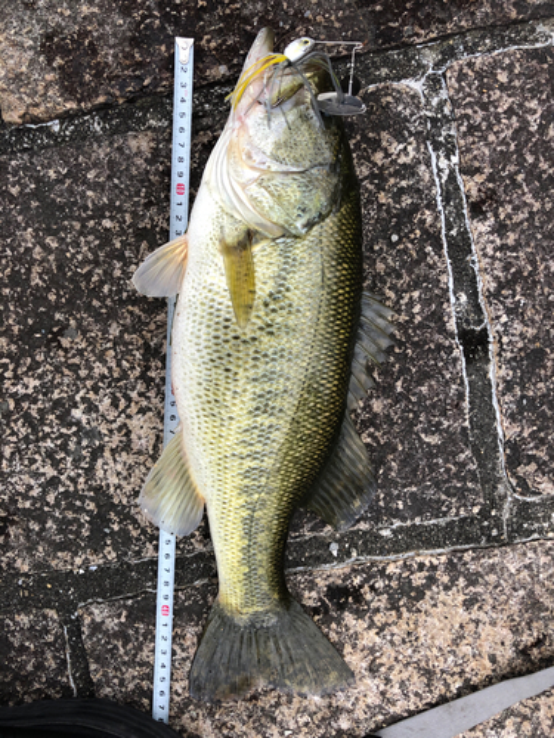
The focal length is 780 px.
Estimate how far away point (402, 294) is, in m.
0.62
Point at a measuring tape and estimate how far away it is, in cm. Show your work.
Location: (170, 405)
Edges: (158, 718), (182, 39)
Size in pixels = sqrt((182 - 158)^2 + (718 - 39)^2) = 679 px
True size: about 52.4 cm
Distance = focal length * true size / size in pixels = 780 * 52.4 / 679 = 60.2 cm
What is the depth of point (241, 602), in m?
0.57
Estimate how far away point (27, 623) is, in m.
0.63
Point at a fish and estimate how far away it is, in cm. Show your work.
Location: (269, 371)
Edges: (251, 690), (269, 34)
Size in pixels = sqrt((269 - 251)^2 + (690 - 34)^2) = 656 px
True size: about 44.1 cm
Distance = focal length * true size / size in pixels = 780 * 44.1 / 656 = 52.4 cm
